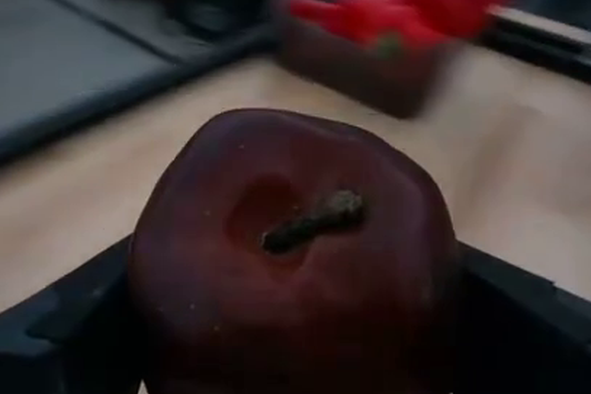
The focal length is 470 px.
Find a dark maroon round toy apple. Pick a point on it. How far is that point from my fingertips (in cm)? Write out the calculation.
Where the fingertips would meet: at (290, 252), depth: about 11.0 cm
Dark maroon round toy apple: at (294, 265), depth: about 7.6 cm
Ahead = object depth - fingertip depth = 7.6 - 11.0 = -3.4 cm
Right of the fingertips: about -0.3 cm
Down from the fingertips: about -0.4 cm
Straight-line distance = sqrt(ahead^2 + right^2 + down^2) = sqrt((-3.4)^2 + (-0.3)^2 + (-0.4)^2) = 3.4 cm
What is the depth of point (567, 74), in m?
0.544
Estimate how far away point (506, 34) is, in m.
0.587
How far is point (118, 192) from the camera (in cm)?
33.6
